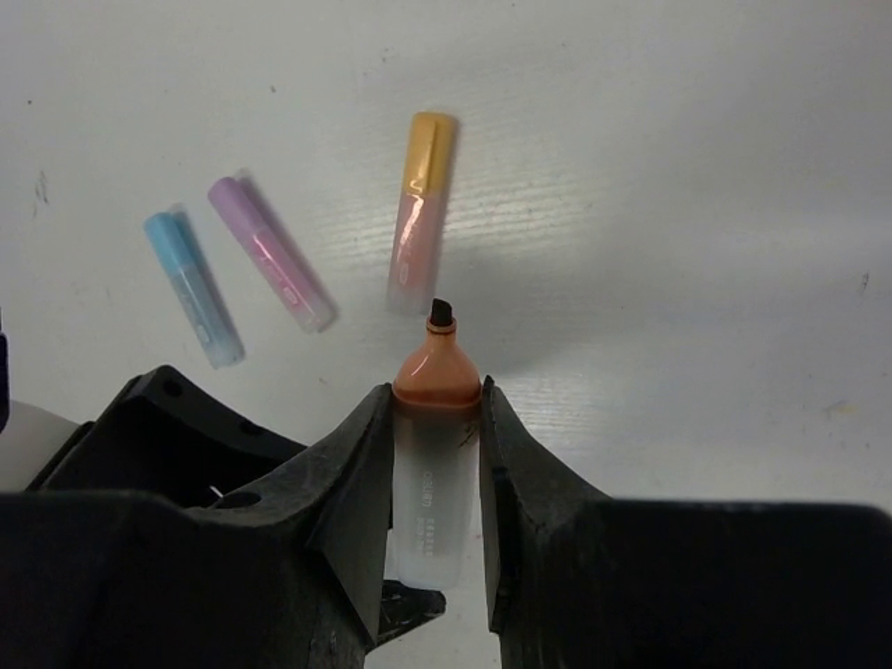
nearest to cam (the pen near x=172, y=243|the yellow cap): yellow cap
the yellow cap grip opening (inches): 1
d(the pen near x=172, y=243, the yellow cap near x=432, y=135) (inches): 8
